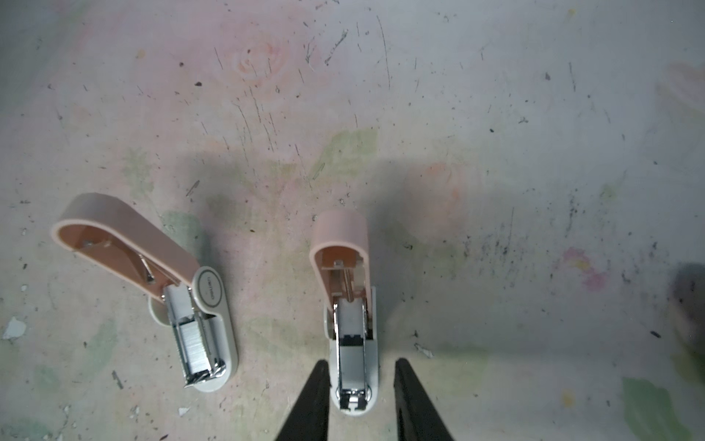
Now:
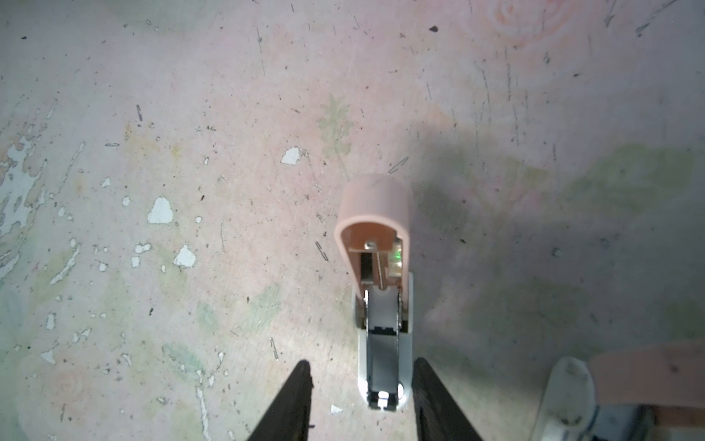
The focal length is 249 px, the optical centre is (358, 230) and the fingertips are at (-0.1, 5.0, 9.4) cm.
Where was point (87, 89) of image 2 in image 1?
out of view
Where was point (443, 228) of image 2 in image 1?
[236, 225]
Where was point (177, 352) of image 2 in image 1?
[19, 427]
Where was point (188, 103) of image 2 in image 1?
out of view
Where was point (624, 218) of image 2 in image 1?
[349, 181]
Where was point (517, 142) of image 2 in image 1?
[272, 149]
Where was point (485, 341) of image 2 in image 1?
[284, 301]
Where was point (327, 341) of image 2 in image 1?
[164, 352]
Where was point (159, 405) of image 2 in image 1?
out of view
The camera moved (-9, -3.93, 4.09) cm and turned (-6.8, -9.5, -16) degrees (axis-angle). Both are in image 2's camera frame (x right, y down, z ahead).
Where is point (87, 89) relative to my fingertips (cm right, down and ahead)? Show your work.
Same point in image 1: out of view, so can't triangulate
Depth by eye ≈ 18.6 cm
Right of the camera ≈ -20.3 cm
Down from the camera ≈ -9.9 cm
From the fingertips = (right, down, depth) - fingertips = (-20.3, -9.9, 18.6) - (-0.1, 5.0, 9.4) = (-20.2, -14.9, 9.2) cm
Between the fingers? no
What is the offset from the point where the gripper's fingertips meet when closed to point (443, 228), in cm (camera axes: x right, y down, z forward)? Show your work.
Same point in image 1: (236, 225)
Lens distortion: small
With the camera's turn undone = (236, 225) rotated by (6.8, 9.5, 16) degrees = (291, 170)
Parallax in x = 291 - 443 = -152 px
Pixels from centre = 291 - 358 = -67 px
Depth = (focal length · move right - pixels from centre · move ahead) / parallax = (249 · (-9) - (-67) · 4.09) / (-152) = (-2241 - (-274.03)) / (-152) = -1966.97 / (-152) = 12.9 cm
Right of the camera = (x - centre x) · depth / focal length = (443 - 358) · 12.9 / 249 = 4.4 cm
Down from the camera = (y - centre y) · depth / focal length = (228 - 230) · 12.9 / 249 = -0.1 cm
From the fingertips = (right, down, depth) - fingertips = (4.4, -0.1, 12.9) - (-0.1, 5.0, 9.4) = (4.5, -5.1, 3.5) cm
Between the fingers? no
